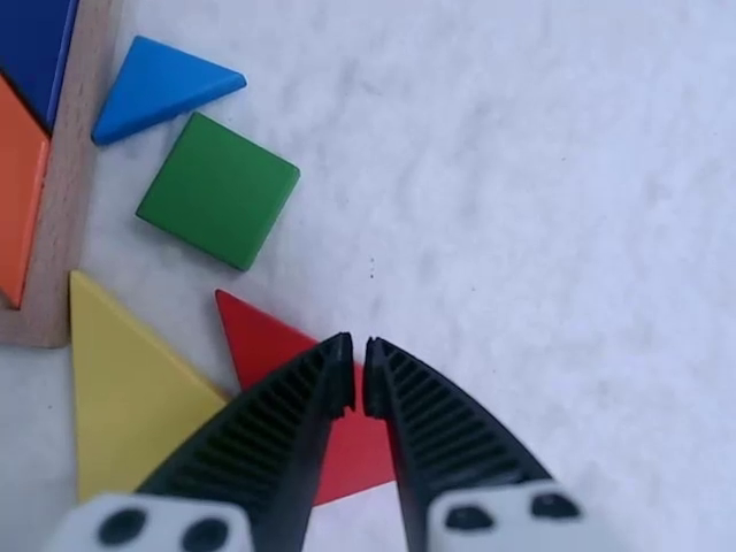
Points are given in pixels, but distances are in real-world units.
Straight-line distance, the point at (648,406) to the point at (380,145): 12.2 cm.
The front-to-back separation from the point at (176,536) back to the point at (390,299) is 9.2 cm.
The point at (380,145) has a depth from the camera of 16.9 cm.
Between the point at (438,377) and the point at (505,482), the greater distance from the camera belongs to the point at (438,377).
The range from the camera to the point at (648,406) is 16.9 cm.
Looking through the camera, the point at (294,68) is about 16.8 cm away.
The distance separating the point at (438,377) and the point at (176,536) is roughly 5.9 cm.
